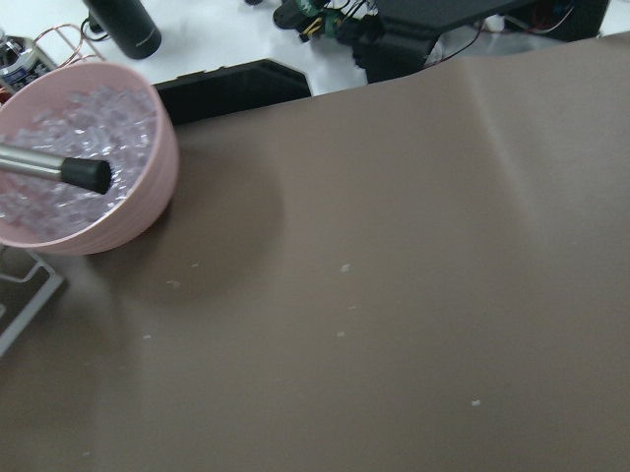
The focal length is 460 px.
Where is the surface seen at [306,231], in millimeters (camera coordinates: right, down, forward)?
(-8, -6, 393)

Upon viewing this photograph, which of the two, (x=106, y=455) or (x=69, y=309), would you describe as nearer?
(x=106, y=455)

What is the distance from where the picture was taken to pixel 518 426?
0.30 meters

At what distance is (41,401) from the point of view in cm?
38.5

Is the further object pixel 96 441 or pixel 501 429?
pixel 96 441

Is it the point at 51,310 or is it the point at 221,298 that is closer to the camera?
the point at 221,298

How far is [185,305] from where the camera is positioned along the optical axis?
0.39 metres

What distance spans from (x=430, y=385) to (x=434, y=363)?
0.02m

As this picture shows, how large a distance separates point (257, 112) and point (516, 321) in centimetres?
30.4

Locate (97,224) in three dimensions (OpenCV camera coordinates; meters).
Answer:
(-0.157, -0.010, 0.330)

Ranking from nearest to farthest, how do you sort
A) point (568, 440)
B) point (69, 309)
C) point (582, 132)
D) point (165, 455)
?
point (568, 440)
point (165, 455)
point (582, 132)
point (69, 309)

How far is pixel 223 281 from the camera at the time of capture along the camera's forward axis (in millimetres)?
391

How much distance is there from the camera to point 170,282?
1.317ft

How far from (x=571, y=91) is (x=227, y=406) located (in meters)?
0.39

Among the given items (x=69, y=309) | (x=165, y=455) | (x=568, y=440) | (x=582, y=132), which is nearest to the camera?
(x=568, y=440)

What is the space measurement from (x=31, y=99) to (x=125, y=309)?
21.4cm

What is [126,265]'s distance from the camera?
0.42 meters

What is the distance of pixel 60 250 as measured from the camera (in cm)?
35.3

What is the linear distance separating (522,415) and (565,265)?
11.3cm

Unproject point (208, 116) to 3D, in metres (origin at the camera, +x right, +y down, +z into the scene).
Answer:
(-0.109, -0.125, 0.467)

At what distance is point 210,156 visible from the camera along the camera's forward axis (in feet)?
1.47

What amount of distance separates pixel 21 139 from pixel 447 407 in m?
0.42

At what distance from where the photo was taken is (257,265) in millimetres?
390
